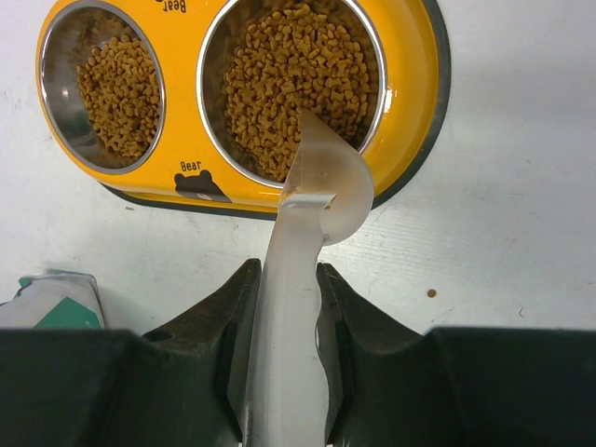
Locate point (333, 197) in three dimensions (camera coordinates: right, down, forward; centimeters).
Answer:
(1.7, -1.1, 16.3)

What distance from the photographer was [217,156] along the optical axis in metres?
0.28

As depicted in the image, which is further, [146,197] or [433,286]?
[146,197]

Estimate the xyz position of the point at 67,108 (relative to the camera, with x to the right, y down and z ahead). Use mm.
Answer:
(-217, -108, 344)

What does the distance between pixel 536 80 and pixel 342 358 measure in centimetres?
25.1

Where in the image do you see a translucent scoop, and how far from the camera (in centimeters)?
(321, 182), 16.3 centimeters

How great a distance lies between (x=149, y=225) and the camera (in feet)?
1.28

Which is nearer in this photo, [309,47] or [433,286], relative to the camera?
[309,47]

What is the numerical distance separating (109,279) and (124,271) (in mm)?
30

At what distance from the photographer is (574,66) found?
0.23 m

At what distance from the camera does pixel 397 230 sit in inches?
11.72

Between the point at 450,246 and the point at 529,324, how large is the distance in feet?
0.28

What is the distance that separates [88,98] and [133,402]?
38.6 centimetres

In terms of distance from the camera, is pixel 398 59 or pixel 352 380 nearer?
pixel 352 380

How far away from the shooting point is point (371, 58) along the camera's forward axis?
0.24 metres

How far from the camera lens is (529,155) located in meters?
0.25

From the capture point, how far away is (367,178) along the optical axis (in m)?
0.17

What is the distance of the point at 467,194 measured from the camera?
271mm

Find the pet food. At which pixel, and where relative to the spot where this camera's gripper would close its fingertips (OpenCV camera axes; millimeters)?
(303, 78), offset (8, -121, 112)
